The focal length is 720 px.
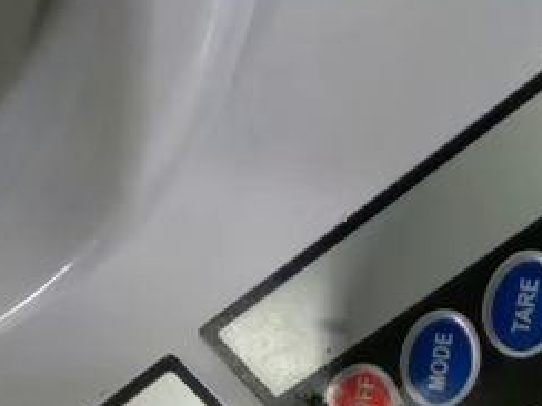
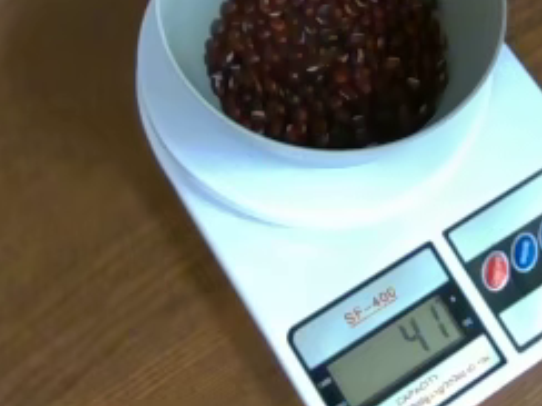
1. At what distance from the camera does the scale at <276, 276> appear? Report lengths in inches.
11.0
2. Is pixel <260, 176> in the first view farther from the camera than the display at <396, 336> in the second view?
No
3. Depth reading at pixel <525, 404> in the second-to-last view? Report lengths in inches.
3.9
